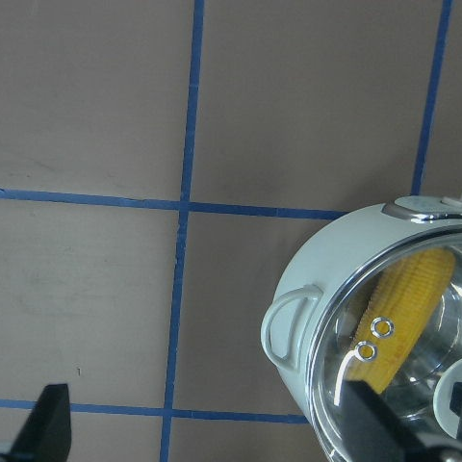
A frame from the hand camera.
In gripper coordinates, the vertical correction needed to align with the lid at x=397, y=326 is 5.1cm down.
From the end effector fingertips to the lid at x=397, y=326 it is 30.3cm.
